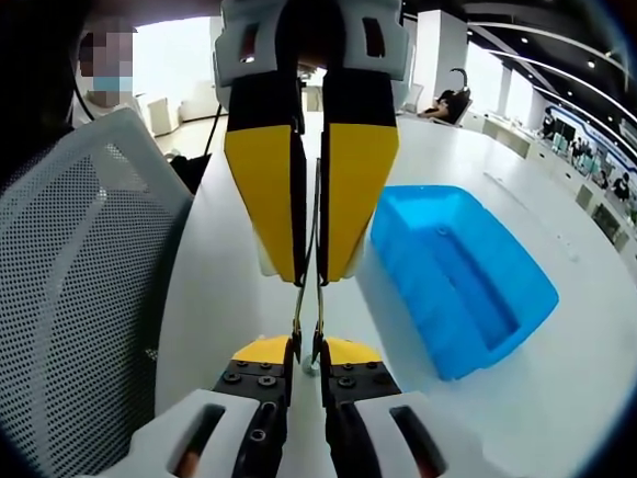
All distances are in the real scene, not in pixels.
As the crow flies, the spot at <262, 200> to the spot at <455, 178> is 0.420 meters.
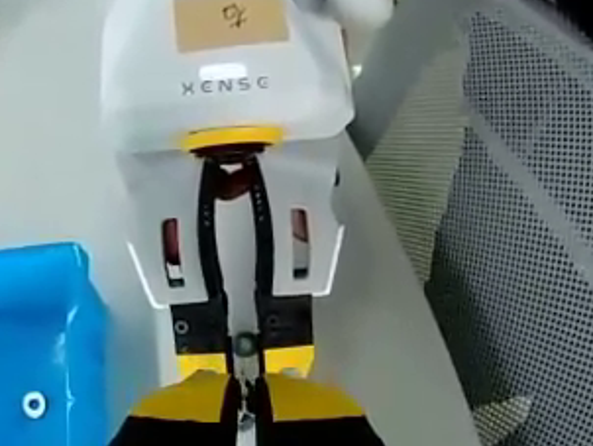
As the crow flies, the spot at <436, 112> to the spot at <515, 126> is 0.070 meters.
